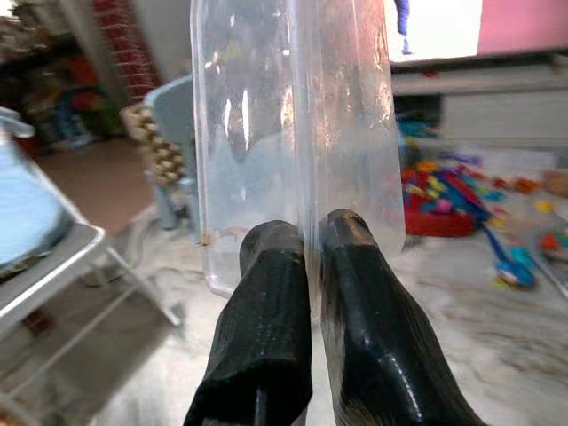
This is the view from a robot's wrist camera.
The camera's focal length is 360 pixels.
Question: the depth at the surface at (250, 156)? [centimeters]
Answer: 13.1 centimeters

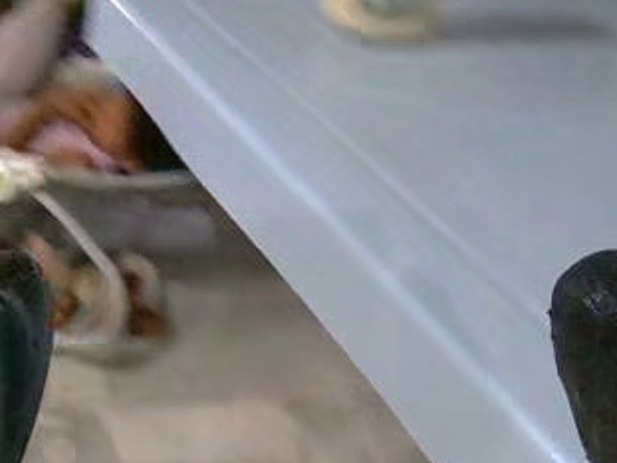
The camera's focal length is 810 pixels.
Question: the depth at the surface at (306, 134)? [centimeters]
Answer: 33.3 centimeters

